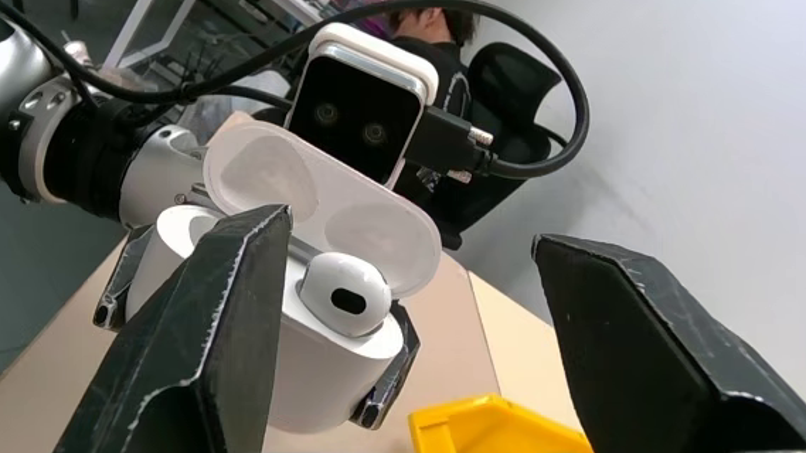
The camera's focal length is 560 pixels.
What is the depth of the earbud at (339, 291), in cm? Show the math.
Physical size: about 2.3 cm
Endpoints: (304, 273), (385, 314)
Size in pixels = sqrt((385 - 304)^2 + (314 - 273)^2) = 91 px
Depth = focal length * physical size / size in pixels = 560 * 2.3 / 91 = 14.2 cm
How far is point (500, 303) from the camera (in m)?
0.785
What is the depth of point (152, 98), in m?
0.271
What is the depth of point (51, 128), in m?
0.266
